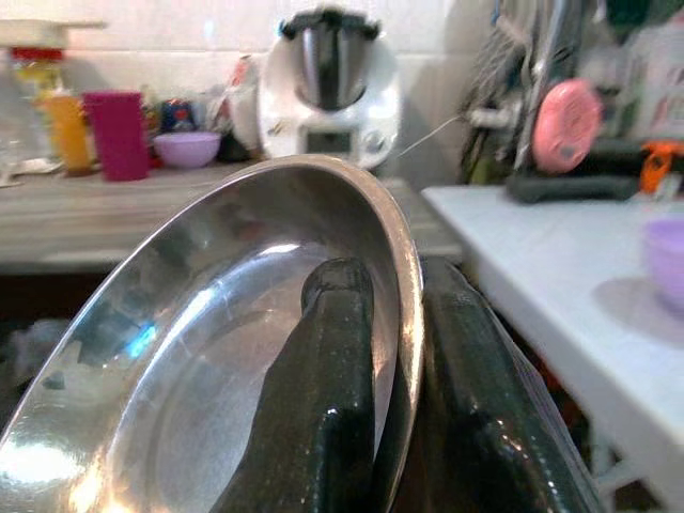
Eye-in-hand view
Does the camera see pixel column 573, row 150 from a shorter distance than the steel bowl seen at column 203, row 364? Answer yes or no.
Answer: no
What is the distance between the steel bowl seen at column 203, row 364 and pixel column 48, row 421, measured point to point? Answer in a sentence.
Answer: My estimate is 6.0 cm.
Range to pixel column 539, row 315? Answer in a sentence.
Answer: The depth is 37.5 cm.
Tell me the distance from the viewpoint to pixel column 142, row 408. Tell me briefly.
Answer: 17.2 cm, roughly.
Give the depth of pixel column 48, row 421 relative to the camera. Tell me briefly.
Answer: Somewhere near 16.4 cm.
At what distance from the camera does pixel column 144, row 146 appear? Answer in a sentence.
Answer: I'd say 81.4 cm.
